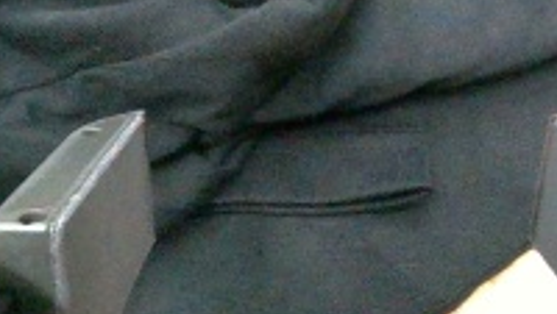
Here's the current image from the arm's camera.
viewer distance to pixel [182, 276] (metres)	0.135
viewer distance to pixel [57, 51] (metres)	0.150
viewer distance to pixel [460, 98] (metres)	0.163
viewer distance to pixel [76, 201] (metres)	0.066
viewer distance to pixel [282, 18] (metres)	0.145
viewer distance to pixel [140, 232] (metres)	0.085
